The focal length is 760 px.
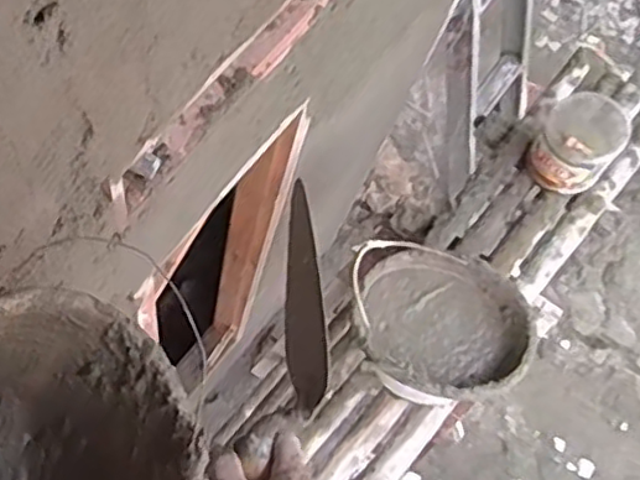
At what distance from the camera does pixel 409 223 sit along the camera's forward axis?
1554 millimetres

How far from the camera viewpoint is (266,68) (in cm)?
101.9

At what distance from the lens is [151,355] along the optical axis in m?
0.663

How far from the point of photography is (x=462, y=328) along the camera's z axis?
130.9 centimetres

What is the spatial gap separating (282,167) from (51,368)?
2.866ft

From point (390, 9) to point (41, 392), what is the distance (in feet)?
3.099

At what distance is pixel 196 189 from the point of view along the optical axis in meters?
1.068

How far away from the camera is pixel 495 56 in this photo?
2.474m

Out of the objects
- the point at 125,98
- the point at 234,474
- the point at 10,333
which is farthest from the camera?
the point at 125,98

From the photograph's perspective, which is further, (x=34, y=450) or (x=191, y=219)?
(x=191, y=219)

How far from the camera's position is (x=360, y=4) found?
118.7cm

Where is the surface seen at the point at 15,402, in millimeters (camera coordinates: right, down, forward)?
(-311, 167, 729)

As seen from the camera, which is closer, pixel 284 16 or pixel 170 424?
pixel 170 424

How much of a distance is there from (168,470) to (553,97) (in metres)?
1.277

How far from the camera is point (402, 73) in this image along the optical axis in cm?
185.9

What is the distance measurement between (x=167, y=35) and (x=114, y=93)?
77 mm

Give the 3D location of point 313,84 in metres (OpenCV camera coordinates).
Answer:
(-0.016, -0.250, 1.264)

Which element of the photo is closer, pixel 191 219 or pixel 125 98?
pixel 125 98

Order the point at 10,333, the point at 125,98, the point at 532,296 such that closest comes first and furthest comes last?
the point at 10,333 → the point at 125,98 → the point at 532,296

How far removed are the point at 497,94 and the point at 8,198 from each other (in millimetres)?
2031

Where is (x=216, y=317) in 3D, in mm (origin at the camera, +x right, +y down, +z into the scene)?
(-337, 249, 2406)

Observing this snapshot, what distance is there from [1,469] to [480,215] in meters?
1.095

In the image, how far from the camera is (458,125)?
231.6 centimetres
